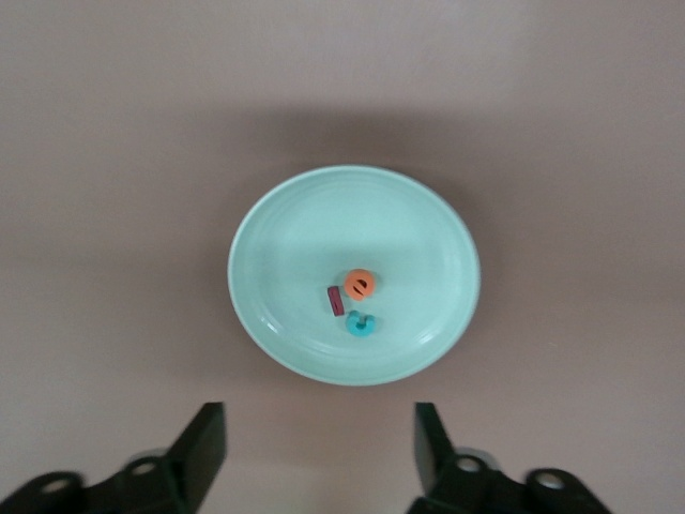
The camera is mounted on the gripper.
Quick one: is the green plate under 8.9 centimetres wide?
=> no
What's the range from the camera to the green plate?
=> ~32.6 centimetres
